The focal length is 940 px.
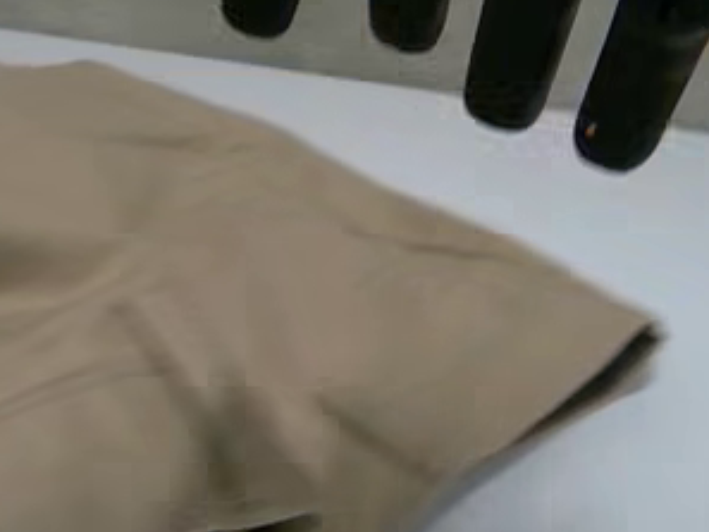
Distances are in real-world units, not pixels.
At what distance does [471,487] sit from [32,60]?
1.817ft

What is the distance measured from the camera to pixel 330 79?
0.739 m

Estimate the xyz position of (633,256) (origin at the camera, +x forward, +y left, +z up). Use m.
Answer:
(0.487, -0.136, 0.004)

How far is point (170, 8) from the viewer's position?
2.499 feet

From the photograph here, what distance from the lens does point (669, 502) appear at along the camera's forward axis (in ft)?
1.034

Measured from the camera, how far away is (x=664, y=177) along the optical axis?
60.2 cm

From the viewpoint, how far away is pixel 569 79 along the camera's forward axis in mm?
709

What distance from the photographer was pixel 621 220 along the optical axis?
0.530m

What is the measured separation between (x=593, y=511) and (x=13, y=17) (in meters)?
0.679

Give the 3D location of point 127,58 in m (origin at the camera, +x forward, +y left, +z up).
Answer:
(0.749, 0.182, 0.165)

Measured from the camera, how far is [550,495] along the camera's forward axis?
0.311 metres

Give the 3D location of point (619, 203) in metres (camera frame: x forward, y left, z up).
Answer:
(0.554, -0.146, 0.034)

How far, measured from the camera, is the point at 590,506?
309mm

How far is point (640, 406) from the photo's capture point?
0.364 metres
